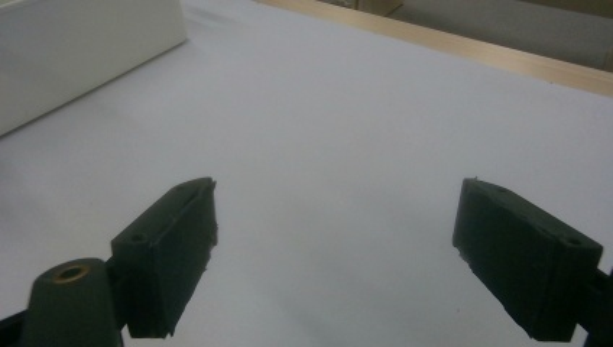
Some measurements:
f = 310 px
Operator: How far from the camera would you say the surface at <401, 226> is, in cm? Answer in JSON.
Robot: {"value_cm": 21.6}
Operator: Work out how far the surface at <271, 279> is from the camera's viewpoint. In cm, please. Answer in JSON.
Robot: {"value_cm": 19.4}
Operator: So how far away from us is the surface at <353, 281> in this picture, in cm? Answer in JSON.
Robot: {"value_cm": 19.2}
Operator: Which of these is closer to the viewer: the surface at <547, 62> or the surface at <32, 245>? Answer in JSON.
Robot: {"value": "surface at <32, 245>"}
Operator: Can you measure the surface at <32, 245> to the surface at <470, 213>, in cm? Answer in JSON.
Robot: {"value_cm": 26.8}
